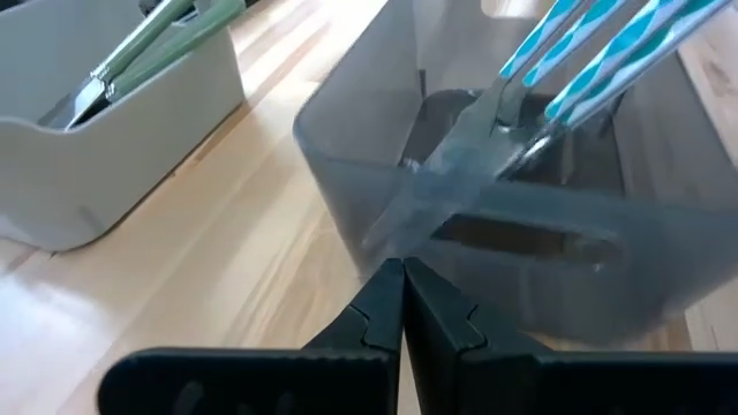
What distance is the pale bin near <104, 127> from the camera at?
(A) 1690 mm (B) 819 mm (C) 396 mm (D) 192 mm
(D) 192 mm
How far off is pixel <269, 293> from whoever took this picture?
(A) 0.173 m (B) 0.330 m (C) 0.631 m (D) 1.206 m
(A) 0.173 m
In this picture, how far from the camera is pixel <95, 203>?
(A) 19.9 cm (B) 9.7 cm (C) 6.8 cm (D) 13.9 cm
(A) 19.9 cm
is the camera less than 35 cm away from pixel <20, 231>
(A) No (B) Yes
(B) Yes
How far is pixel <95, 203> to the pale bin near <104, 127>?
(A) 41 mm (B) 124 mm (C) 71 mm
(A) 41 mm
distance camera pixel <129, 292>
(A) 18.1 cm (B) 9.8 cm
(A) 18.1 cm
